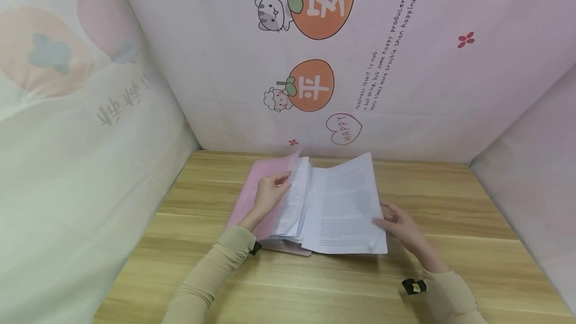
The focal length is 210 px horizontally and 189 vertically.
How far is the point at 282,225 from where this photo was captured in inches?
20.81

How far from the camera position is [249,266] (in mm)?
530

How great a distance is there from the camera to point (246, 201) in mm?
646

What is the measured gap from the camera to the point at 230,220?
1.961 ft

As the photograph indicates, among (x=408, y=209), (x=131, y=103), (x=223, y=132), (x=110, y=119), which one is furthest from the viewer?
(x=223, y=132)

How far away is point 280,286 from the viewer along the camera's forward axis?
0.499m

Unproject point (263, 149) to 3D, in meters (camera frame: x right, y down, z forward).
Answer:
(-0.072, -0.049, 0.796)

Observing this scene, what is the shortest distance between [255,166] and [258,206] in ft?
0.931

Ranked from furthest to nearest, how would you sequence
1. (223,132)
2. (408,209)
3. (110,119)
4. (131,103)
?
(223,132) → (408,209) → (131,103) → (110,119)

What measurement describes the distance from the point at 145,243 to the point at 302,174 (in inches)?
18.88

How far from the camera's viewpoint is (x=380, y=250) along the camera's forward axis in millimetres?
459

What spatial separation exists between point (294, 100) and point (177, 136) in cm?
42.6

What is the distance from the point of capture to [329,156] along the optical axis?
2.542 ft

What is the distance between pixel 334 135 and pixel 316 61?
265 millimetres

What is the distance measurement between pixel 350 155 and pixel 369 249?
0.379 m

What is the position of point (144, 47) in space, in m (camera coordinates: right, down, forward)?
(-0.359, -0.328, 0.555)

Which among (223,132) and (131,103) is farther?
(223,132)

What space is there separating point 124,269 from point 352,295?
1.761ft

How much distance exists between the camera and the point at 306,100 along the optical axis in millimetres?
611

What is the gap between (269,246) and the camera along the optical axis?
544 millimetres

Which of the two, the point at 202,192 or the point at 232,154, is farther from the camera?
the point at 232,154

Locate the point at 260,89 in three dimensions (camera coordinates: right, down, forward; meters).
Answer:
(-0.061, -0.225, 0.605)
